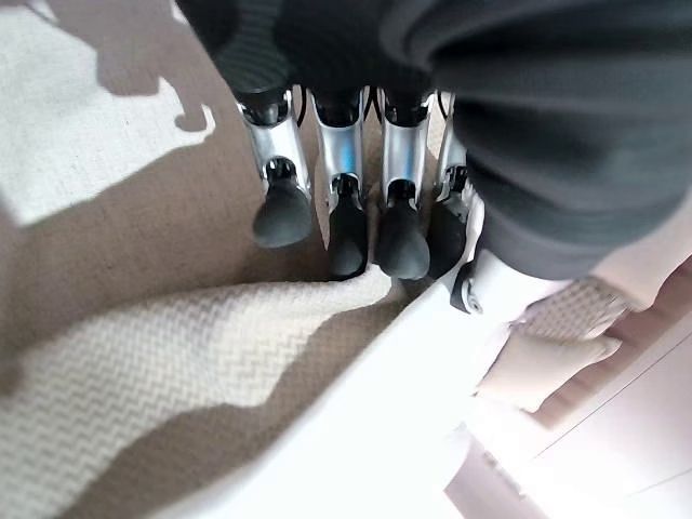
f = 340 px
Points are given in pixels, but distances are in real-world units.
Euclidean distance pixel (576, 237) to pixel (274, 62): 0.077 metres.
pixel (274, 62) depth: 0.077 metres.
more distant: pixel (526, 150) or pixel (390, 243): Pixel (390, 243).
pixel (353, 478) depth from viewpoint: 0.139 metres.
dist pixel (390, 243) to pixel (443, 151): 0.043 metres.
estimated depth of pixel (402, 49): 0.062 metres.
